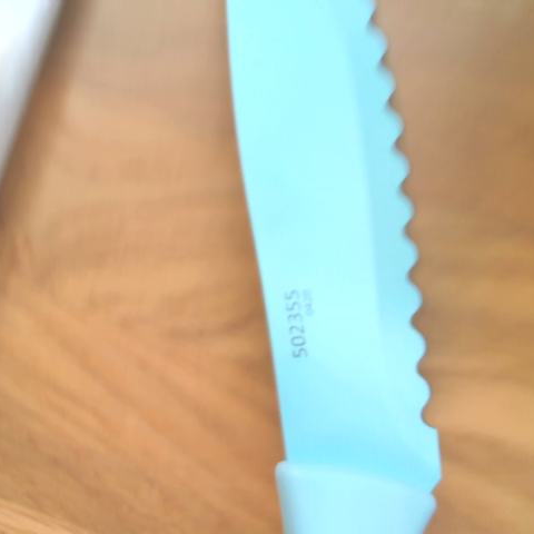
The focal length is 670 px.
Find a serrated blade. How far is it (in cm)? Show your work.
Location: (336, 256)
Edge pixels: (260, 274), (416, 256)
Size in pixels = sqrt((416 - 260)^2 + (274 - 256)^2) = 157 px
Physical size ≈ 3.7 cm
Depth = focal length * physical size / size in pixels = 670 * 3.7 / 157 = 15.8 cm
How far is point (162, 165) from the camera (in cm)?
16.7
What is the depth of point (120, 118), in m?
0.17
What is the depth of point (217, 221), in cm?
16.6
